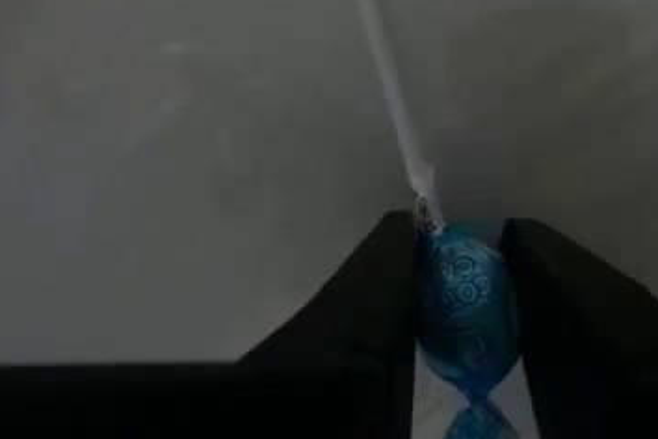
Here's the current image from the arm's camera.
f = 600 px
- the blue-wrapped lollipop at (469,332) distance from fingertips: 24 millimetres
